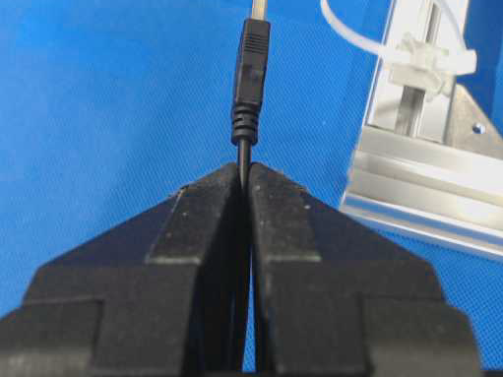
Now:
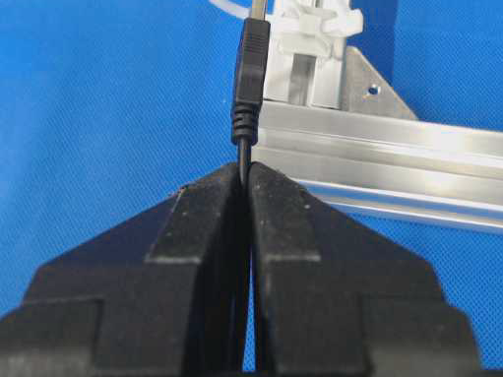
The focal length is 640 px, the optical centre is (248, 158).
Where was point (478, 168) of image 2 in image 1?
out of view
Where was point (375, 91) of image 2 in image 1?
[479, 130]
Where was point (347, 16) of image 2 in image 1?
[460, 55]
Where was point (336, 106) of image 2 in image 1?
[440, 141]
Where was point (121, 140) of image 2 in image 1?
[222, 147]
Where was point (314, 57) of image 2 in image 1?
[422, 91]
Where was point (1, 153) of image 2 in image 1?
[109, 145]
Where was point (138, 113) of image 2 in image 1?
hidden
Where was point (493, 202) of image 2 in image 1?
out of view
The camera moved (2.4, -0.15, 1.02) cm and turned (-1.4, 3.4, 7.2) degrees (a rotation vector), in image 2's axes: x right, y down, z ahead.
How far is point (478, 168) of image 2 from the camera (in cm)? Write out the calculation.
In image 1: out of view, so can't triangulate
Estimated depth ≈ 22.8 cm
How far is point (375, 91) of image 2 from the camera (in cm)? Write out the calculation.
In image 1: (479, 130)
Lens distortion: small
Without the rotation = (479, 130) rotated by (1.4, -3.4, -7.2) degrees = (431, 89)
Parallax in x = 431 - 375 = 56 px
Pixels from centre = 431 - 248 = 183 px
Depth = (focal length · move right - pixels from centre · move ahead) / parallax = (640 · 2.4 - 183 · 1.02) / 56 = (1536 - 186.66) / 56 = 1349.34 / 56 = 24.1 cm
